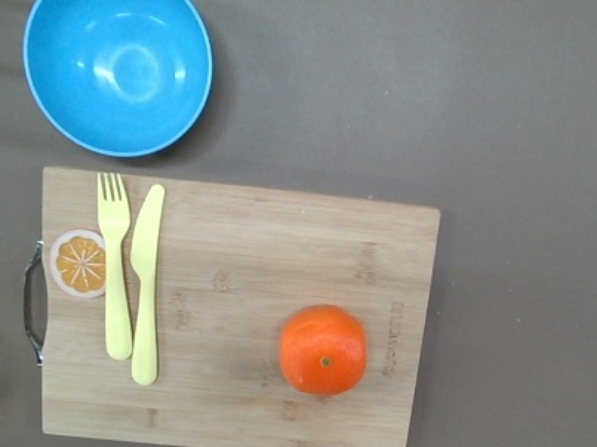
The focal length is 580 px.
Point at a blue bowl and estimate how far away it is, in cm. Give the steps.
Position in the image: (116, 42)
Edges: (24, 58), (211, 58)
Apparent size = 211 - 24 = 187 px
Physical size: about 13.3 cm
Depth = focal length * physical size / apparent size = 580 * 13.3 / 187 = 41.3 cm
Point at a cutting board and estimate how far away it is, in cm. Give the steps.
Position in the image: (248, 256)
Edges: (48, 300), (423, 334)
Apparent size = sqrt((423 - 48)^2 + (334 - 300)^2) = 377 px
Physical size: about 32.4 cm
Depth = focal length * physical size / apparent size = 580 * 32.4 / 377 = 49.8 cm
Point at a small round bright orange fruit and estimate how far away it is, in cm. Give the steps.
Position in the image: (323, 357)
Edges: (323, 305), (323, 395)
Apparent size = 395 - 305 = 90 px
Physical size: about 7.3 cm
Depth = focal length * physical size / apparent size = 580 * 7.3 / 90 = 47.0 cm
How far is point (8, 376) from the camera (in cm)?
51.4
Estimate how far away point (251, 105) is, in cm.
47.4
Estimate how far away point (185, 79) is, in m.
0.449
